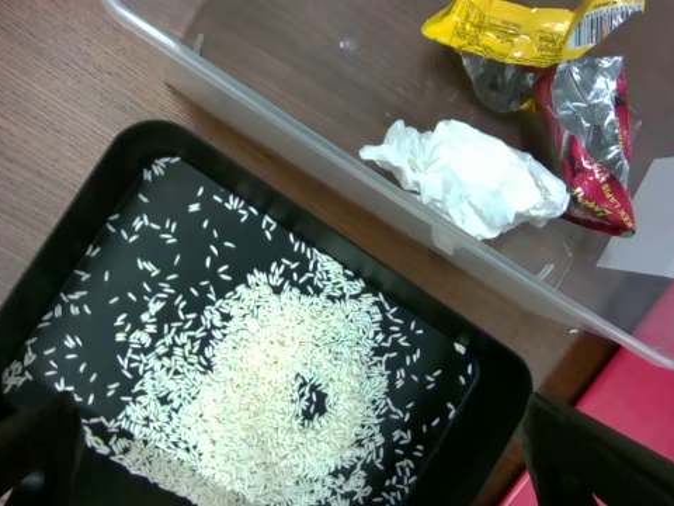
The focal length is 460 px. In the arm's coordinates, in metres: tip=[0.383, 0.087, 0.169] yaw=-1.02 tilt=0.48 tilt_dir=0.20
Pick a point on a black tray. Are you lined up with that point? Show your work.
Black tray: at (38, 316)
Going straight down, the gripper lands at: (250, 309)
Error right in the image ≈ -0.115 m
Error up in the image ≈ -0.002 m
Image right, in the arm's axes = (cos(yaw), sin(yaw)) = (cos(-1.02), sin(-1.02)) = (0.523, -0.852)
Image up, in the arm's axes = (-sin(yaw), cos(yaw)) = (0.852, 0.523)
Move = error right · image right + error up · image up = -0.115 · (0.523, -0.852) + (-0.002) · (0.852, 0.523) = (-0.062, 0.097) m
Target = tip + move = (0.383, 0.087) + (-0.062, 0.097) = (0.321, 0.184) m
Distance to move = √((-0.062)² + 0.097²) = 0.115 m
Lined up (within 0.02 m)? 0.115 ≥ 0.02, so no
